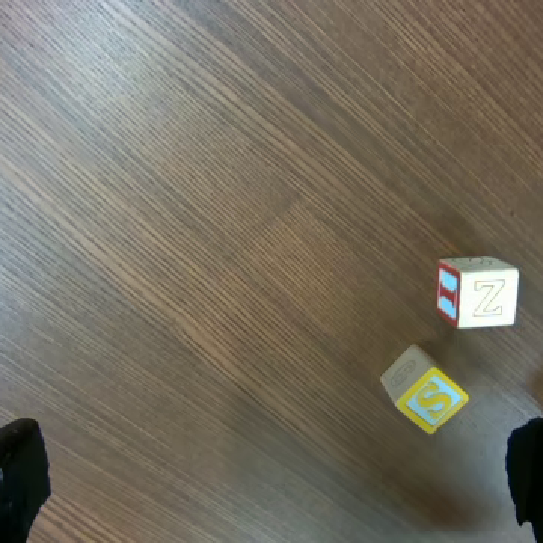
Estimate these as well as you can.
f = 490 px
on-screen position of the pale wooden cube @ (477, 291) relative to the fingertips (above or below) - above
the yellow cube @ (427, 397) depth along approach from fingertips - 12.9 cm
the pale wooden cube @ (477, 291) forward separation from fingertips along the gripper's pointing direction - 14.4 cm
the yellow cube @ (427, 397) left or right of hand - right
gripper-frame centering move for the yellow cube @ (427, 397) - right: 7.3 cm, down: 9.8 cm
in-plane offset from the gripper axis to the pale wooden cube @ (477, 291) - right: 9.5 cm, down: 4.3 cm
